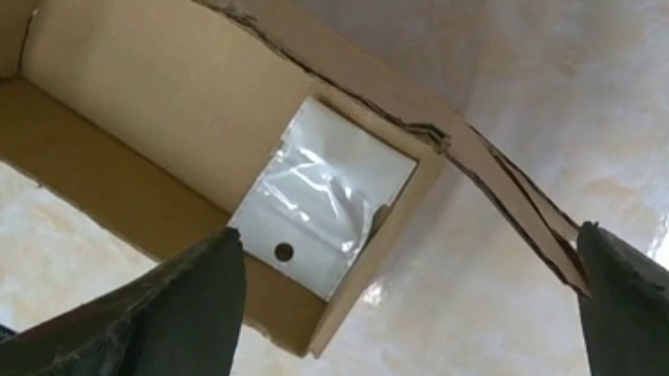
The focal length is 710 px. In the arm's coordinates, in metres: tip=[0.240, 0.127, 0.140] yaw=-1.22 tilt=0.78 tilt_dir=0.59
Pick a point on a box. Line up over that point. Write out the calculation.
Box: at (92, 45)
Where the gripper would land: (490, 158)
Error right in the image: about -0.172 m
Error up in the image: about 0.043 m
Image right, in the arm's axes = (cos(yaw), sin(yaw)) = (cos(-1.22), sin(-1.22)) = (0.344, -0.939)
Image up, in the arm's axes = (-sin(yaw), cos(yaw)) = (0.939, 0.344)
Move = error right * image right + error up * image up = -0.172 * (0.344, -0.939) + 0.043 * (0.939, 0.344) = (-0.019, 0.176) m
New position = tip + move = (0.240, 0.127) + (-0.019, 0.176) = (0.221, 0.303) m
Distance to move = sqrt((-0.019)^2 + 0.176^2) = 0.177 m
Lined up before the move (within 0.02 m)? 0.177 >= 0.02, so no
